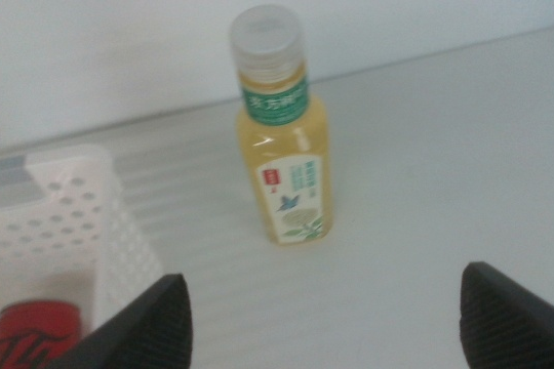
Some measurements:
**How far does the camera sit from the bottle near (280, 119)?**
I'd say 27.6cm.

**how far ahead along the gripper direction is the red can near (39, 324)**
17.0cm forward.

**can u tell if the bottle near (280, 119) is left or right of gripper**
My answer: left.

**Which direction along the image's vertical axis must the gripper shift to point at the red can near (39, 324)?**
Down, as the camera sees it.

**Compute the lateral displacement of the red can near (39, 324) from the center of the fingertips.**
19.7cm to the left, approximately.

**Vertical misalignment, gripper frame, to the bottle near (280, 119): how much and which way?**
Go 1.0cm up.

